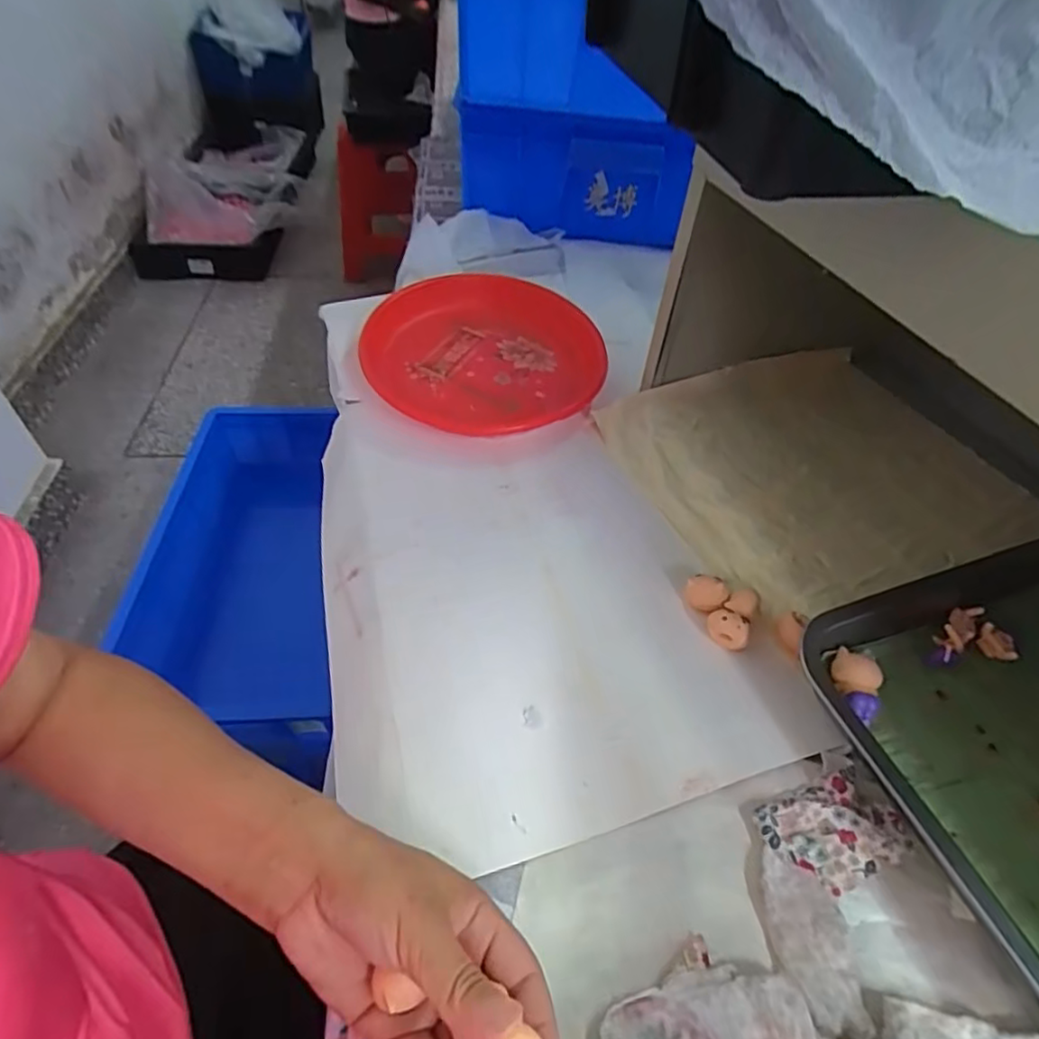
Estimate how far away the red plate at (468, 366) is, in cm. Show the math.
Opposite edges: (358, 354), (607, 354)
Physical size: about 25.3 cm
Size in the image = 607 - 358 = 249 px
Focal length: about 610 px
Distance = focal length * physical size / size in the image = 610 * 25.3 / 249 = 62.0 cm
